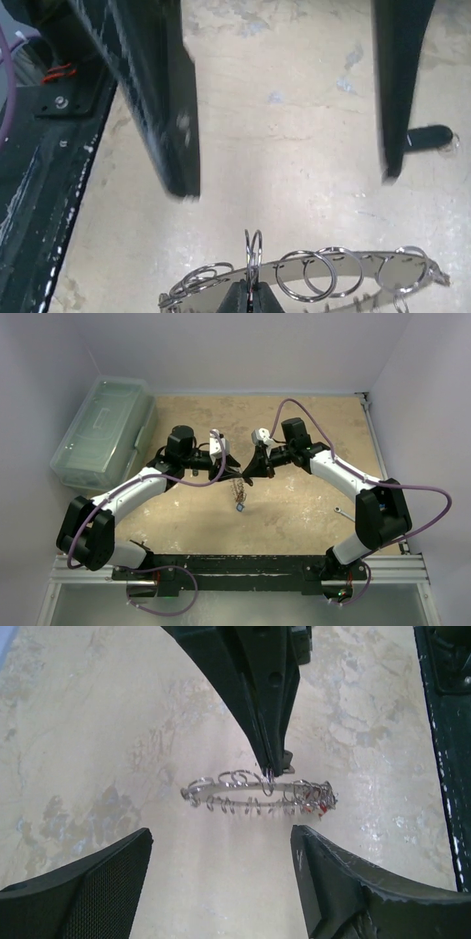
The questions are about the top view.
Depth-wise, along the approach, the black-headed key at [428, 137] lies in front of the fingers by 20.0 centimeters.
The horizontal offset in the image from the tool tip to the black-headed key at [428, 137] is 15.3 centimeters right.
